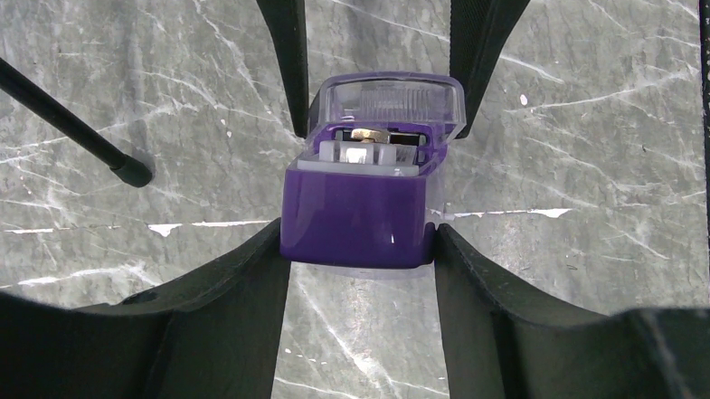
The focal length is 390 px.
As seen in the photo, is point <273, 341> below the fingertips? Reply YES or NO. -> YES.
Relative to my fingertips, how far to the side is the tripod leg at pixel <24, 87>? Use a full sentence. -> Compared with the fingertips, the tripod leg at pixel <24, 87> sits off to the side by 7.7 in left.
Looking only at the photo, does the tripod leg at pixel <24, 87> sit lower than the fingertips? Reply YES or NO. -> NO.
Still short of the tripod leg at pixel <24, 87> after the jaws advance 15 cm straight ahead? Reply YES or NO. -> NO
